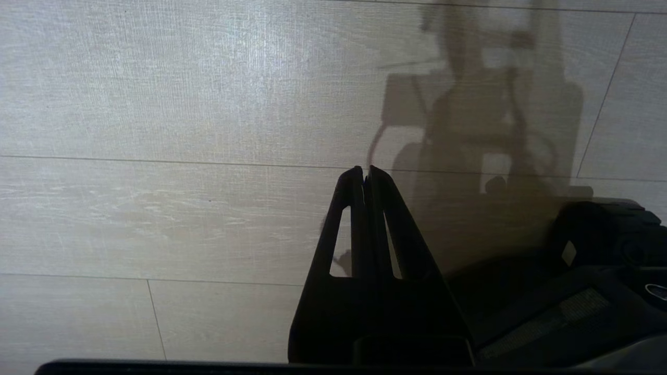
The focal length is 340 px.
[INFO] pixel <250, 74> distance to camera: 39.6 centimeters
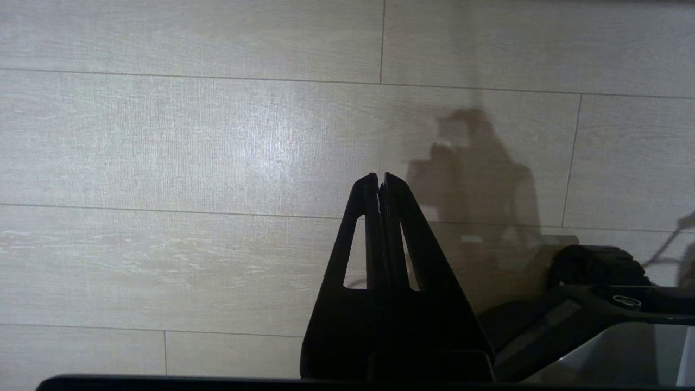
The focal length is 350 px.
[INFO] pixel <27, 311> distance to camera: 55.5 centimeters
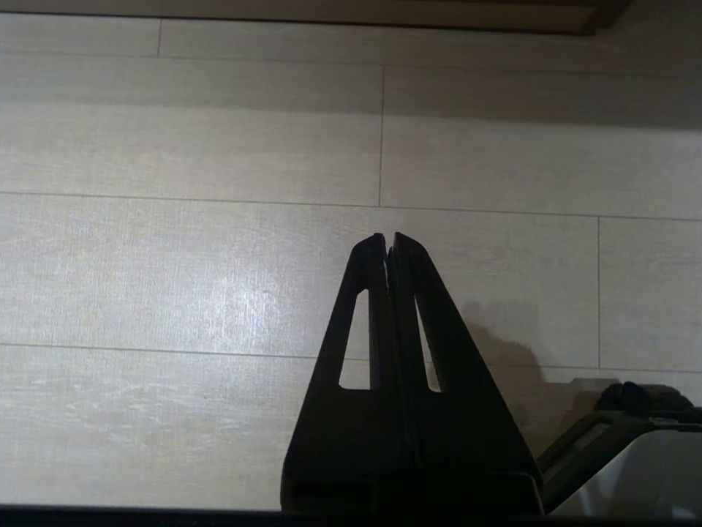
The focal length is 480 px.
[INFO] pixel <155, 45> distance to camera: 63.6 centimeters
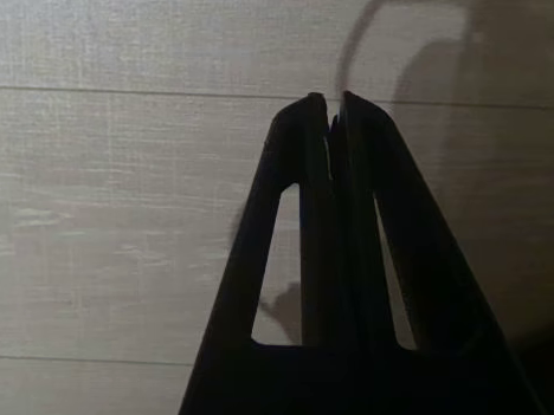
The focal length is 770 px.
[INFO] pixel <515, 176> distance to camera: 46.3 centimeters
